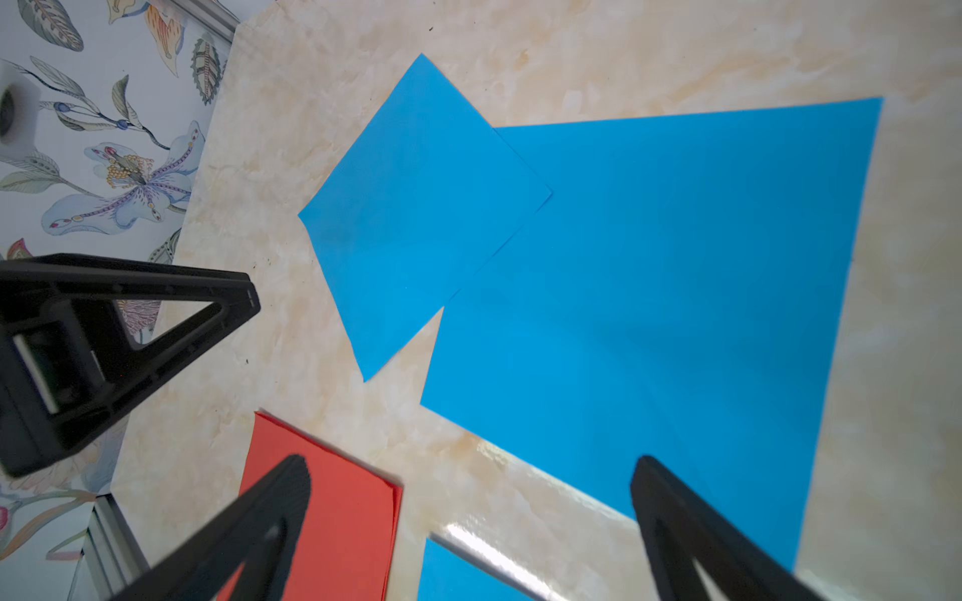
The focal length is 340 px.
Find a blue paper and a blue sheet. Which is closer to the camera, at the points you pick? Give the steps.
Blue paper: at (639, 332), depth ≈ 16.8 cm
Blue sheet: at (452, 581), depth ≈ 19.4 cm
Comparison: 16.8 < 19.4
Closer to the camera: blue paper
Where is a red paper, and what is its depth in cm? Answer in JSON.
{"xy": [345, 543], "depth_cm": 23.9}
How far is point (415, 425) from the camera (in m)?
0.229
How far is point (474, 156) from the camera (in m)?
0.244
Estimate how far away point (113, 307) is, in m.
0.134
